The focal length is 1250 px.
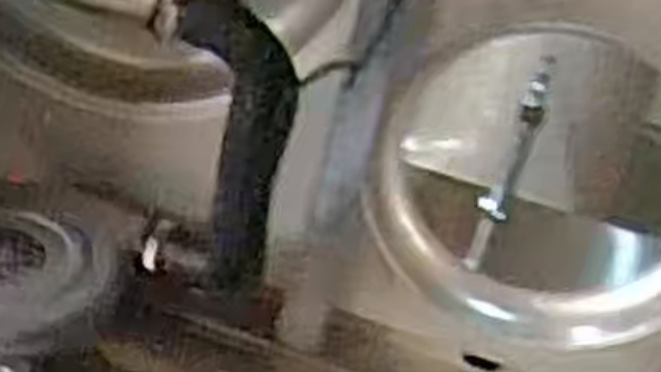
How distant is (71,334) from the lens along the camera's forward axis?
111.3cm

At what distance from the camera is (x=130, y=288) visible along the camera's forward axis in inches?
44.51

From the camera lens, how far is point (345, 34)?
3.332 ft

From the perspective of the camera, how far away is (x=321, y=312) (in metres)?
1.182

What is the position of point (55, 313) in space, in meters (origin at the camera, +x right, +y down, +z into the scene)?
(-0.246, 0.114, 1.098)

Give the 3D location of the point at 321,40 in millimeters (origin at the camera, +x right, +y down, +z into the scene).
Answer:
(-8, -118, 1026)

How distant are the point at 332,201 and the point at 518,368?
0.855 ft

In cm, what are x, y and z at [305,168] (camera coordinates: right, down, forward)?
(-2.2, -1.5, 111.1)

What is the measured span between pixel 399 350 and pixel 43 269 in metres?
0.349

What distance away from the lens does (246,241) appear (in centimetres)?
97.4

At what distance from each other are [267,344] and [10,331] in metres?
0.248

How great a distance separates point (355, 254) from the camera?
116.6 centimetres

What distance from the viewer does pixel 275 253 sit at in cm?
114.4

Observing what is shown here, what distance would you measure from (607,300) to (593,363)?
0.059m

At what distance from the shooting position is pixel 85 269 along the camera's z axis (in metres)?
1.107

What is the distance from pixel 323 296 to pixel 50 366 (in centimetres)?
26.3

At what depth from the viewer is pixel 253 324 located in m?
1.180

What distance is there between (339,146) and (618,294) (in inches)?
11.00
